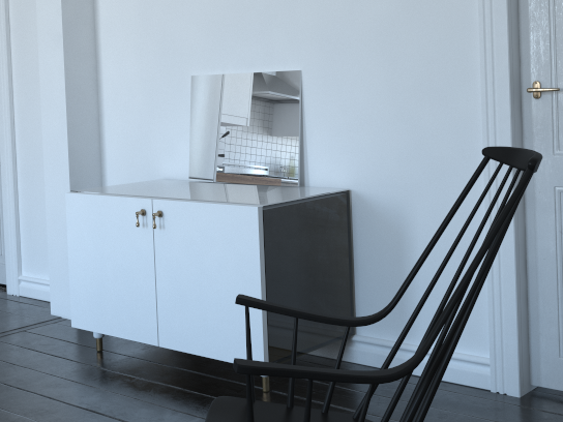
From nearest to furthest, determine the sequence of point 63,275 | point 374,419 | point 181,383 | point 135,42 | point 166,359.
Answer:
1. point 374,419
2. point 181,383
3. point 166,359
4. point 135,42
5. point 63,275

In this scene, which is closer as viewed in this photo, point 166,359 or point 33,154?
point 166,359

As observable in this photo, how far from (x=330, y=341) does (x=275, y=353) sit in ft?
12.9

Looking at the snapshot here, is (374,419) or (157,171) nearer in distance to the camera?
(374,419)

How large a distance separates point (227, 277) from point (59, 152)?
1.68m

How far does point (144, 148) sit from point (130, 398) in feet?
4.84

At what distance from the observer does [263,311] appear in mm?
3466

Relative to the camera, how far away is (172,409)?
350cm

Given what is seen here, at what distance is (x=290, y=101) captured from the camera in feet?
13.0

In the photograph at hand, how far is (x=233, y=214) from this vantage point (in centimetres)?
350

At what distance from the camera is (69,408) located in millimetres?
3592

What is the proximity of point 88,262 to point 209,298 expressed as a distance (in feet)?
2.54

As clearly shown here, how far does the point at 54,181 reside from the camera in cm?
490

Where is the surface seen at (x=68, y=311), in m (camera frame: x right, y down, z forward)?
(-1.10, 0.51, 4.94)

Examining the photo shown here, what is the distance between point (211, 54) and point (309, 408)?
2669 mm

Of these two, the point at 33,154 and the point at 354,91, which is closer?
the point at 354,91

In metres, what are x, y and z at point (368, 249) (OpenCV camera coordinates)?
(0.36, 0.16, 3.79)

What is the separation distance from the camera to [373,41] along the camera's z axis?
11.9 ft

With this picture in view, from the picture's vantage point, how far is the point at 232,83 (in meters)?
4.19

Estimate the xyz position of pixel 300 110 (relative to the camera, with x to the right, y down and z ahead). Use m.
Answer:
(0.08, -0.44, 3.93)

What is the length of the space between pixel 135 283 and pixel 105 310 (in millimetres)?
255

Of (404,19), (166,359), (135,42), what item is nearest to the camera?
(404,19)

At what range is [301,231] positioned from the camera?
31.9 ft
